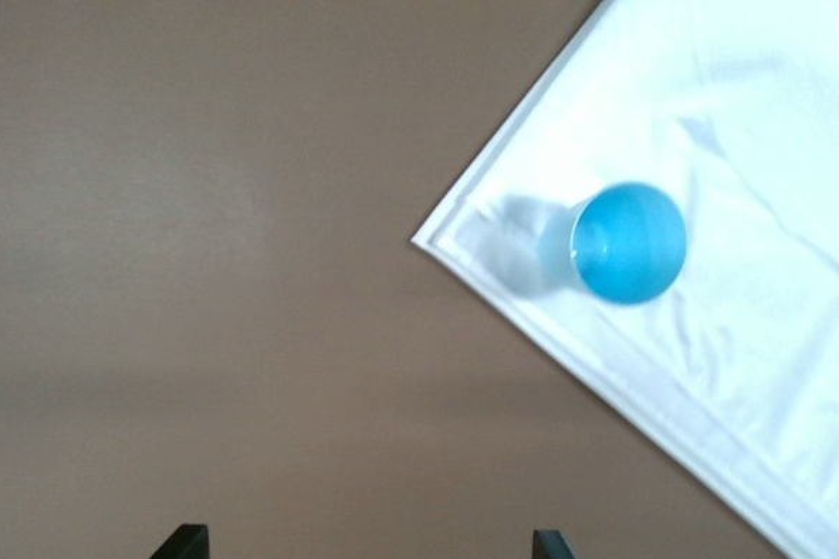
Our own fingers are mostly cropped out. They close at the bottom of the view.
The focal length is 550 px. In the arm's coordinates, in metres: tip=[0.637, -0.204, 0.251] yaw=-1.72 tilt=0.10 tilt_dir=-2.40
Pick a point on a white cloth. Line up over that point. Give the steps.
White cloth: pixel (743, 356)
Spot straight below the gripper: (365, 380)
Error right in the image: about 0.305 m
Error up in the image: about 0.003 m
Image right, in the arm's axes = (cos(yaw), sin(yaw)) = (cos(-1.72), sin(-1.72)) = (-0.149, -0.989)
Image up, in the arm's axes = (-sin(yaw), cos(yaw)) = (0.989, -0.149)
Move = error right * image right + error up * image up = 0.305 * (-0.149, -0.989) + 0.003 * (0.989, -0.149) = (-0.042, -0.302) m
Goal = tip + move = (0.637, -0.204) + (-0.042, -0.302) = (0.595, -0.506) m
Length of the move = sqrt((-0.042)^2 + (-0.302)^2) = 0.305 m
Lined up to begin with (within 0.02 m)? 0.305 >= 0.02, so no
